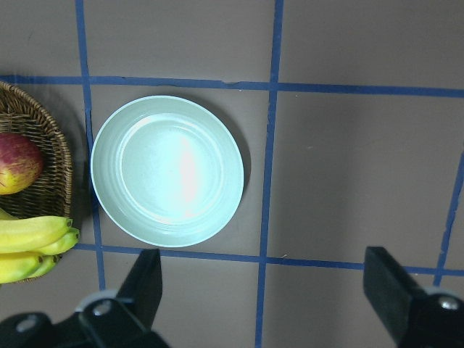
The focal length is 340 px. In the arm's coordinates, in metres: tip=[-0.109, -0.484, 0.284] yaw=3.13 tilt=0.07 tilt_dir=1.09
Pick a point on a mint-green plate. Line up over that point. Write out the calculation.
Mint-green plate: at (167, 170)
Where the gripper would land: (258, 143)
Error right in the picture ≈ -0.119 m
Error up in the picture ≈ -0.033 m
Picture right, in the arm's axes = (cos(yaw), sin(yaw)) = (cos(3.13), sin(3.13)) = (-1.000, 0.012)
Picture up, in the arm's axes = (-sin(yaw), cos(yaw)) = (-0.012, -1.000)
Move = error right × picture right + error up × picture up = -0.119 × (-1.000, 0.012) + (-0.033) × (-0.012, -1.000) = (0.119, 0.032) m
Target = tip + move = (-0.109, -0.484) + (0.119, 0.032) = (0.010, -0.452) m
Distance to move = √(0.119² + 0.032²) = 0.123 m
Lined up before the move (within 0.02 m)? 0.123 ≥ 0.02, so no
